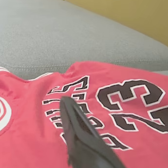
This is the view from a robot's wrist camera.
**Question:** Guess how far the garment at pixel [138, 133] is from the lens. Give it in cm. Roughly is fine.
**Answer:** Approximately 30 cm.

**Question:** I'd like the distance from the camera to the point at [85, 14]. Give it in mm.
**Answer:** Close to 1056 mm.

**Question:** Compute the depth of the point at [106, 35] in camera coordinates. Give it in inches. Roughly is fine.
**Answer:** Estimated at 30 in.

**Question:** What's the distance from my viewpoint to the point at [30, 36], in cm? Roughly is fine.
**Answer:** Close to 69 cm.

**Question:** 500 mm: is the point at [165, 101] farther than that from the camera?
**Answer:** no

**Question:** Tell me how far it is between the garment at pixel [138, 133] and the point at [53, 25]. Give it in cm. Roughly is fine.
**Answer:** The distance is about 56 cm.

